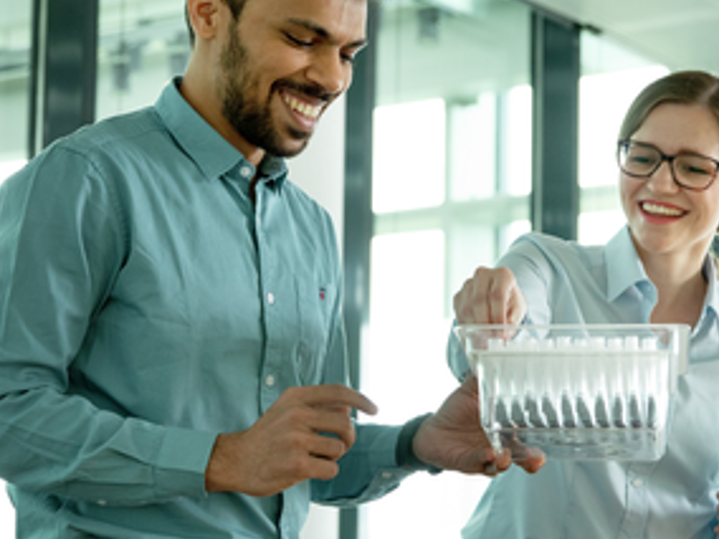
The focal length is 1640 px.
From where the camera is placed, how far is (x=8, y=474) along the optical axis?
5.51 ft

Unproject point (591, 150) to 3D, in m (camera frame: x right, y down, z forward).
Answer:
(0.82, -0.42, 5.89)

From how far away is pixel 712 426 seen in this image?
2.33 meters

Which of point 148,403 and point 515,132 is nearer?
point 148,403

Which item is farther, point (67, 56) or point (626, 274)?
point (67, 56)

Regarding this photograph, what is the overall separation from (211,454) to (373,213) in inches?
131

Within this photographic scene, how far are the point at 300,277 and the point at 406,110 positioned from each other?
3165 mm

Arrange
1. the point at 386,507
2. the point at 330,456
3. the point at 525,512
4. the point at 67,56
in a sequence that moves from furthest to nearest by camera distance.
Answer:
the point at 386,507, the point at 67,56, the point at 525,512, the point at 330,456

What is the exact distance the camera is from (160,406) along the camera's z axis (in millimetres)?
1766

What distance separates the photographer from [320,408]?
160 centimetres

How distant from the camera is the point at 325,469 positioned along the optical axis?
5.21ft

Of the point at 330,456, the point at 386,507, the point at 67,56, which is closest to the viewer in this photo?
the point at 330,456

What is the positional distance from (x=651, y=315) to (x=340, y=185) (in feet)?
4.91

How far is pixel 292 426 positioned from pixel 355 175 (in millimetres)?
3340

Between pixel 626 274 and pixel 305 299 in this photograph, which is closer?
pixel 305 299

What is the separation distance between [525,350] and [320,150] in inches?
90.5

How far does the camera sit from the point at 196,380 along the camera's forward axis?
180 cm

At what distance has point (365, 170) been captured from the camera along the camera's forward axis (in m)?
4.92

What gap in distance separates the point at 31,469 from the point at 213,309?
0.28 m

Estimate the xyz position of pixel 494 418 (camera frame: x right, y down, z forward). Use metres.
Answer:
(0.13, 0.14, 1.58)

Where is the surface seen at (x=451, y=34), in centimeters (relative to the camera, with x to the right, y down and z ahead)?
(30, -76, 537)

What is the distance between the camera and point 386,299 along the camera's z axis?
4932 millimetres

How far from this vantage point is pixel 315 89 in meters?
1.93
